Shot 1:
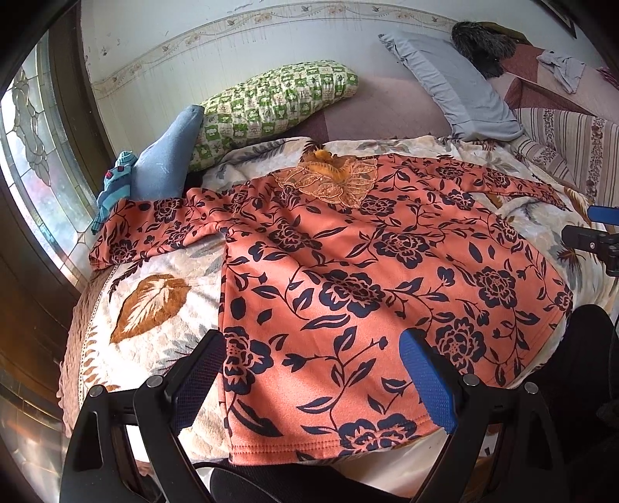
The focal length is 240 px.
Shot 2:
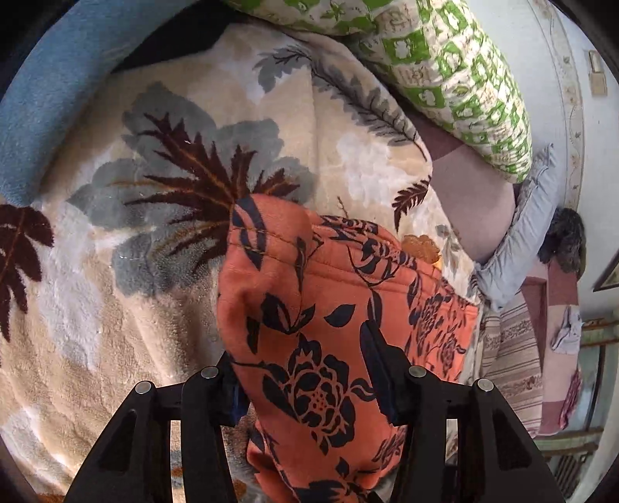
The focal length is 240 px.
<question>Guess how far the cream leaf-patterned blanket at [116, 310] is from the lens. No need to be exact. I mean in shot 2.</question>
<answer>roughly 79 mm</answer>
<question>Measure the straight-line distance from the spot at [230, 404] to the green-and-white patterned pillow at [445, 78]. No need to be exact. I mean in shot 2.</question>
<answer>roughly 332 mm</answer>
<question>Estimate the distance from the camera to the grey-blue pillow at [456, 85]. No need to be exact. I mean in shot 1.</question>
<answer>roughly 548 mm</answer>
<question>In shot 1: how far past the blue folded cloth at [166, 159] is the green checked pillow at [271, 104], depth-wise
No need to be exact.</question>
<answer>roughly 76 mm</answer>
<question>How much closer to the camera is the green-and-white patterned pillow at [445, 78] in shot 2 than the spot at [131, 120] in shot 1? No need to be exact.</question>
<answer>518 mm</answer>
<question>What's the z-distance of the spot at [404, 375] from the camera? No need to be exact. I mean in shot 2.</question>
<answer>roughly 73 mm</answer>
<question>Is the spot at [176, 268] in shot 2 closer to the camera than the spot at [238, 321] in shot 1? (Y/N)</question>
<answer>Y</answer>
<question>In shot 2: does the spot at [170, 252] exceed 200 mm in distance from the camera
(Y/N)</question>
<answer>N</answer>
